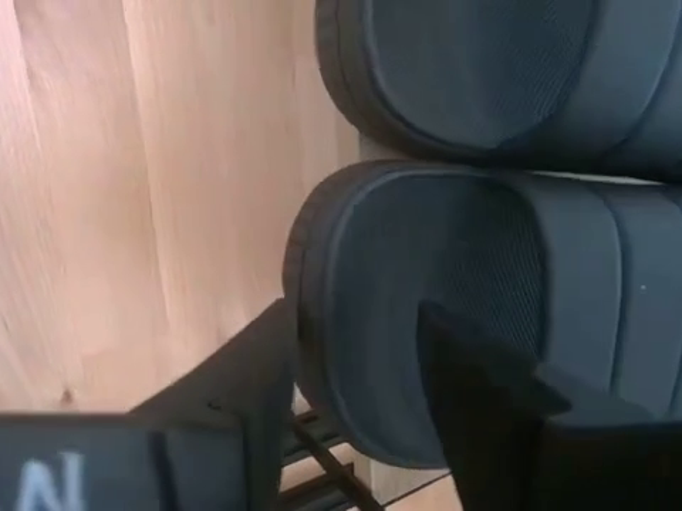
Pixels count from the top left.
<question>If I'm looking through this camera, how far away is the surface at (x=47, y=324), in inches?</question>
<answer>8.9 in</answer>
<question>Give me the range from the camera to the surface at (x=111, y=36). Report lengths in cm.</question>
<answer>22.1 cm</answer>
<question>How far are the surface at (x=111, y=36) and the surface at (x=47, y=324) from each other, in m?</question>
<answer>0.150 m</answer>
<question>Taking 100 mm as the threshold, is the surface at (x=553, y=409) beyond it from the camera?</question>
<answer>no</answer>
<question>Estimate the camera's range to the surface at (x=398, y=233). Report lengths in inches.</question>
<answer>4.4 in</answer>
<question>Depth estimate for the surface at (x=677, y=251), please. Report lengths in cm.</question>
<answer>13.1 cm</answer>
